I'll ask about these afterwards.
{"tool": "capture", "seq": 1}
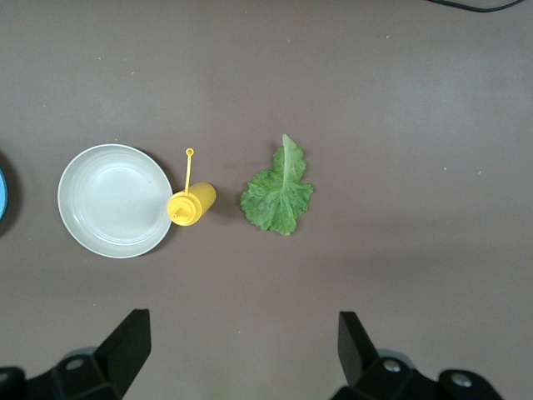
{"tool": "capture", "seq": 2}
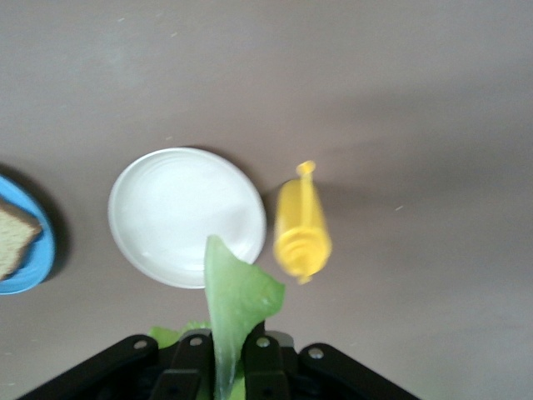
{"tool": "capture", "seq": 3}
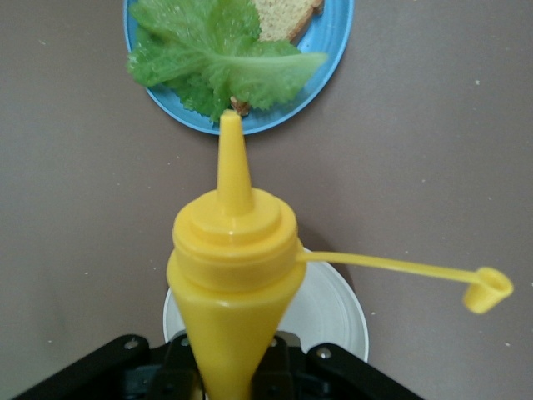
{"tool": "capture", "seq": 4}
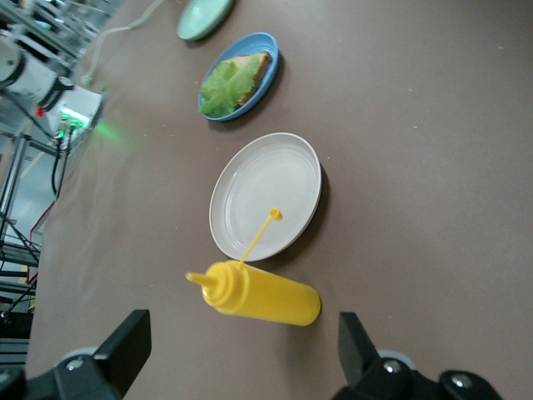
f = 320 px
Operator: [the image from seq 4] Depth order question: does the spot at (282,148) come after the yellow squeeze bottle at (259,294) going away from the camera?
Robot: yep
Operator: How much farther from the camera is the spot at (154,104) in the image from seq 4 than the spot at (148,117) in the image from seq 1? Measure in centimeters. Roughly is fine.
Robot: 31 centimetres
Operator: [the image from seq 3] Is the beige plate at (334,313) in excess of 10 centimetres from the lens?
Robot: yep
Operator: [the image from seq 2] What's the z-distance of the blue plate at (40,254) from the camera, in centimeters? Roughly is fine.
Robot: about 44 centimetres
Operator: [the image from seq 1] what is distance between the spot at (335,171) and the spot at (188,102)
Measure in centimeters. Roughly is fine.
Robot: about 28 centimetres
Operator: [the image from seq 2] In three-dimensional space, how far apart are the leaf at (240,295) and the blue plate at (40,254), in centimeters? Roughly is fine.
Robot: about 43 centimetres
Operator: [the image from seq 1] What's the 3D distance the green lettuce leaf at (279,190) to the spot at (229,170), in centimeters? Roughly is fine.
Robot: about 9 centimetres
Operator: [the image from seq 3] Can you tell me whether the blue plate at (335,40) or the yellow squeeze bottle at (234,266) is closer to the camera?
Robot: the yellow squeeze bottle
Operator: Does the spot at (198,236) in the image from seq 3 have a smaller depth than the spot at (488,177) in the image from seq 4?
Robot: yep
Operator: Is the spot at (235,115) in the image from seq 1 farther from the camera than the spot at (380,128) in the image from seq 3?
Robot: yep
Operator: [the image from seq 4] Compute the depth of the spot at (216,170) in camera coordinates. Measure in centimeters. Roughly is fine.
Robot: about 59 centimetres
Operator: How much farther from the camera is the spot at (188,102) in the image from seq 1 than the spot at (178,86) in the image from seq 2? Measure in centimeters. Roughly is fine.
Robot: 18 centimetres
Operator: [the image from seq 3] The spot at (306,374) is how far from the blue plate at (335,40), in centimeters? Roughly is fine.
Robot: about 25 centimetres
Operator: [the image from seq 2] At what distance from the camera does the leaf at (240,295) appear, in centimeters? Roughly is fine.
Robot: about 13 centimetres
